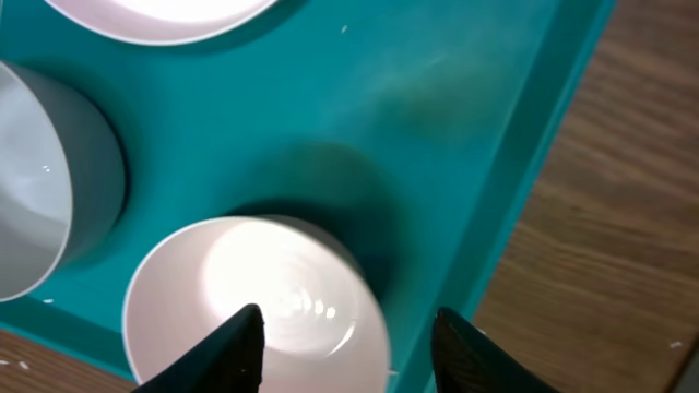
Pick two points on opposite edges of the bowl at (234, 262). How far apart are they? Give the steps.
Real size ≈ 12.3 cm
Opposite edges: (125, 305), (377, 305)
Size in the image = 377 - 125 = 252 px
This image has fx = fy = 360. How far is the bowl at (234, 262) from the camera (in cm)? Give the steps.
Depth = focal length · real size / size in the image = 360 · 12.3 / 252 = 17.6 cm
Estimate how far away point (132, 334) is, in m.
0.176
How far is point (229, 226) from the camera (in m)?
0.184
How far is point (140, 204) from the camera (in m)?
0.201
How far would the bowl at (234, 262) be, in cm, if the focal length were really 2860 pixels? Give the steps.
Depth = focal length · real size / size in the image = 2860 · 12.3 / 252 = 139.6 cm
